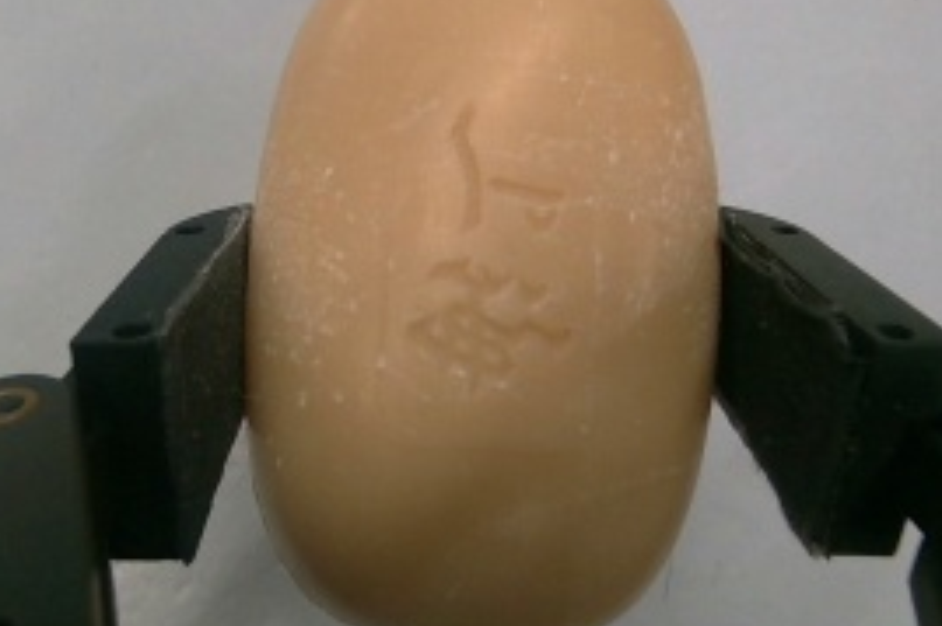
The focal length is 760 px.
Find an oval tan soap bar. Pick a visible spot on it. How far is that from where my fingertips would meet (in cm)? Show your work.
Where the fingertips would meet: at (464, 247), depth ≈ 10.8 cm
Oval tan soap bar: at (485, 309), depth ≈ 8.0 cm
Ahead = object depth - fingertip depth = 8.0 - 10.8 = -2.8 cm
Right of the fingertips ≈ 0.1 cm
Down from the fingertips ≈ 0.8 cm
Distance = sqrt(ahead^2 + right^2 + down^2) = sqrt((-2.8)^2 + 0.1^2 + 0.8^2) = 2.9 cm
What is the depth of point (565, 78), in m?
0.084
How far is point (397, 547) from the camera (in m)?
0.082
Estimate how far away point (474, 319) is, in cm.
8.0
